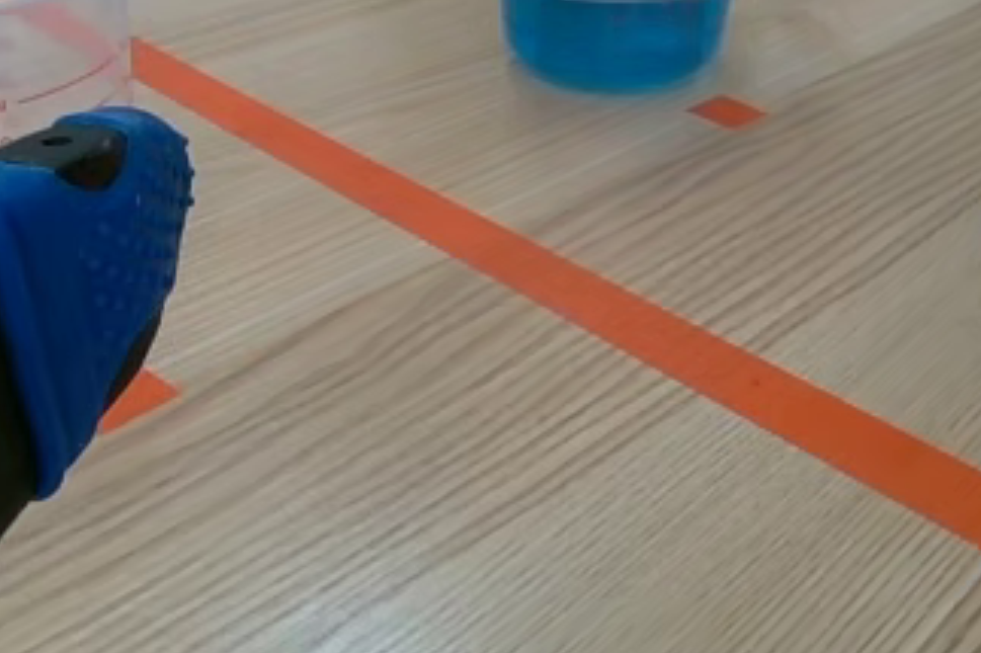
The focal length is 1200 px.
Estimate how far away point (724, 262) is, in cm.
30.2
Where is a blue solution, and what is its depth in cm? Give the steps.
Position in the image: (654, 41)
Endpoints: (506, 12), (724, 24)
Apparent size = √((724 − 506)² + (24 − 12)²) = 218 px
Actual size ≈ 7.2 cm
Distance from the camera = focal length × actual size ÷ apparent size = 1200 × 7.2 ÷ 218 = 39.6 cm
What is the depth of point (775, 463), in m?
0.234
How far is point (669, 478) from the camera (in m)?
0.231
